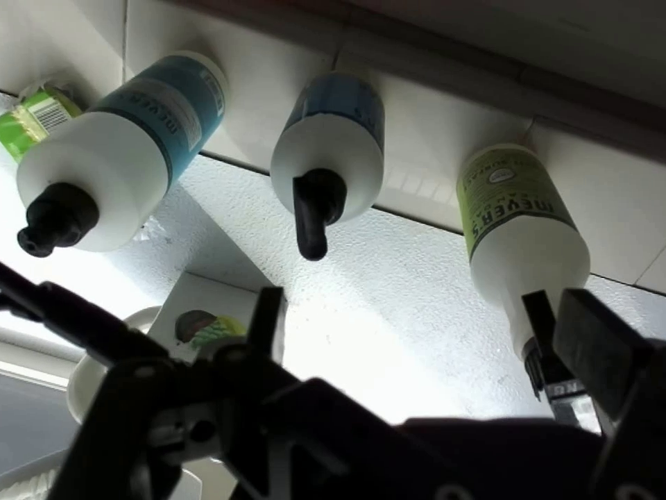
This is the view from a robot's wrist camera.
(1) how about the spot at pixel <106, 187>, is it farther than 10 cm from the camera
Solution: yes
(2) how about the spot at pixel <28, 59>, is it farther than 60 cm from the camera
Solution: no
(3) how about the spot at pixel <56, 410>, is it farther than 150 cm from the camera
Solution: no
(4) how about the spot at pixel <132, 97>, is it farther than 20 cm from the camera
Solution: yes
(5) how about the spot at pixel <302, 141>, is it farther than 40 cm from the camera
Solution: no
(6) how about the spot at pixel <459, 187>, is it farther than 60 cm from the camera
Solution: no
